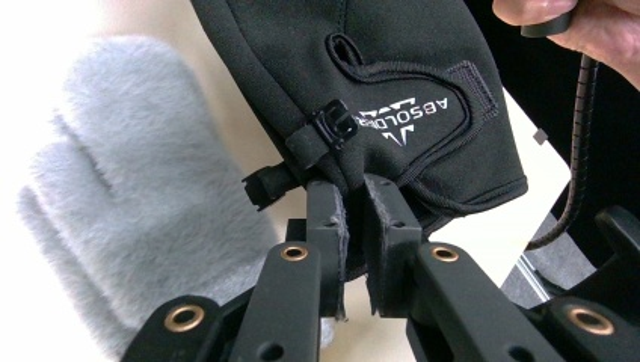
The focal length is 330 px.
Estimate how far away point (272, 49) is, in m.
0.098
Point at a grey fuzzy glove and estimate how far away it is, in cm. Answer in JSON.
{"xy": [151, 233], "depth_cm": 15.8}
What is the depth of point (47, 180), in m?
0.163
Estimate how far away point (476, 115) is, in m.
0.129
